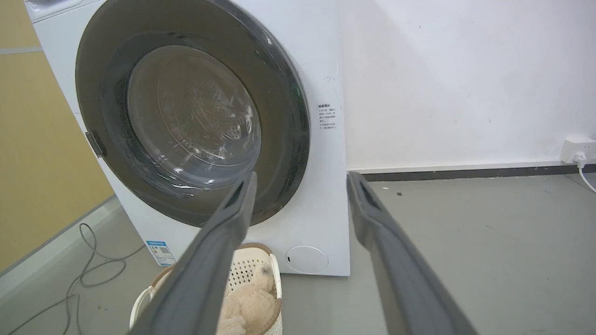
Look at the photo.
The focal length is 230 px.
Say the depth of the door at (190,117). About 0.526 metres.
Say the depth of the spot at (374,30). About 0.782 metres.
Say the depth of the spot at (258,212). About 0.504 metres.
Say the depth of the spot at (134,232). About 0.977 metres.
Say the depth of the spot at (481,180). About 0.945 metres.
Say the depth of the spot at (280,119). About 0.404 metres.
